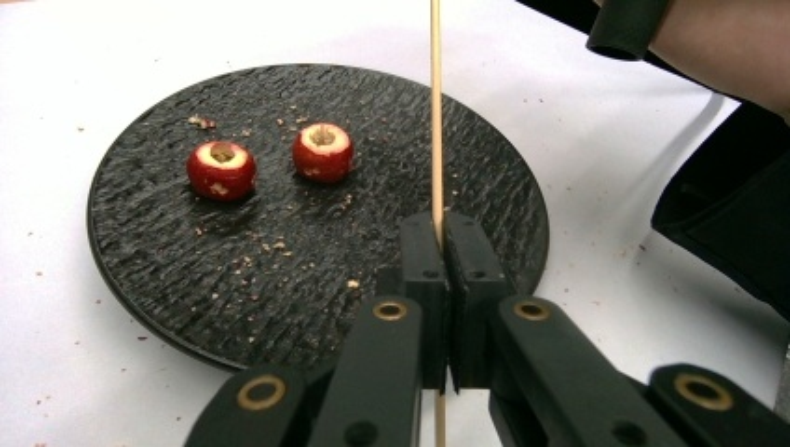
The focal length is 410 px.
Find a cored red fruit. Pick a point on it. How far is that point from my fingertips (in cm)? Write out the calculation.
Where the fingertips would meet: at (429, 250), depth ≈ 11.4 cm
Cored red fruit: at (220, 162), depth ≈ 18.2 cm
Forward = object depth - fingertip depth = 18.2 - 11.4 = 6.8 cm
Right of the fingertips ≈ -8.8 cm
Down from the fingertips ≈ -3.5 cm
Total distance = √(forward² + right² + down²) = √(6.8² + (-8.8)² + (-3.5)²) = 11.7 cm
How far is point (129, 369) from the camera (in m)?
0.143
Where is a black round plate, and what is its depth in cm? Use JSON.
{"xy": [243, 276], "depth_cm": 16.1}
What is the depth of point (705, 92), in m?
0.396
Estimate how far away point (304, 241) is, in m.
0.182
